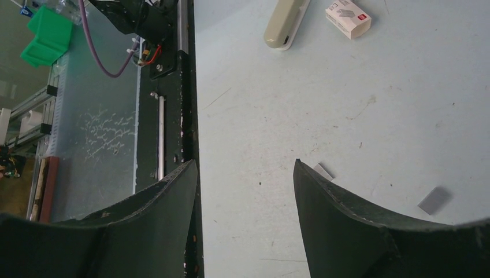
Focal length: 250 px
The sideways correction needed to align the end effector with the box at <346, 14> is 0.127 meters to the right.
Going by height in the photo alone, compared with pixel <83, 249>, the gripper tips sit higher.
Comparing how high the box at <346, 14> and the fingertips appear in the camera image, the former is higher.
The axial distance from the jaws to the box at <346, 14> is 0.236 meters.
